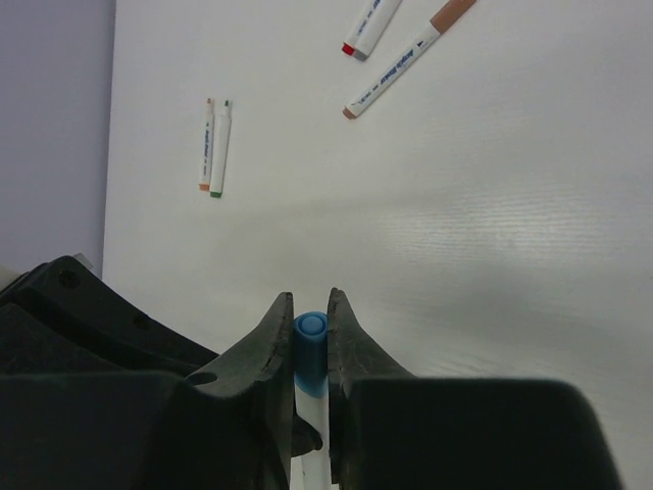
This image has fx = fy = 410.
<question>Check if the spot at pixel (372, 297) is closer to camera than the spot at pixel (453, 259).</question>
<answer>no</answer>
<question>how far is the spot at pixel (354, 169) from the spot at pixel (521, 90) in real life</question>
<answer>About 135 millimetres, straight-line.</answer>
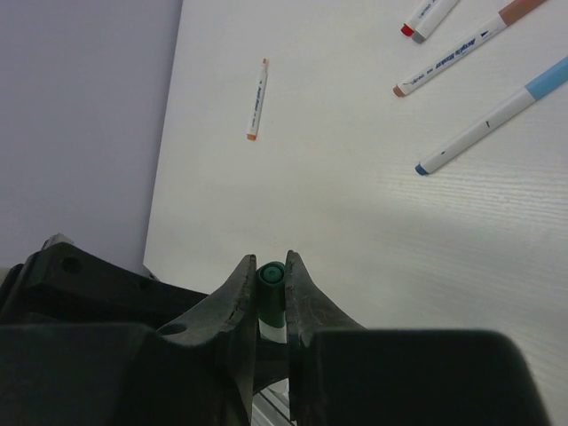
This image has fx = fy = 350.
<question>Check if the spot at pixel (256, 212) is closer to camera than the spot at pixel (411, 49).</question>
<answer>no</answer>
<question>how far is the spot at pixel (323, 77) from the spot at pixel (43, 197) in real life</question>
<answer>About 587 millimetres, straight-line.</answer>
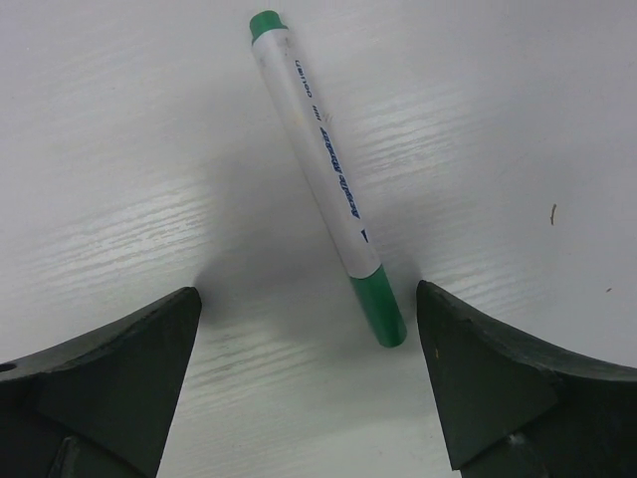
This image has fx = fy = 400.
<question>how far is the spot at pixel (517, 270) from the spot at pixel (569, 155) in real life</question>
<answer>About 45 millimetres, straight-line.</answer>
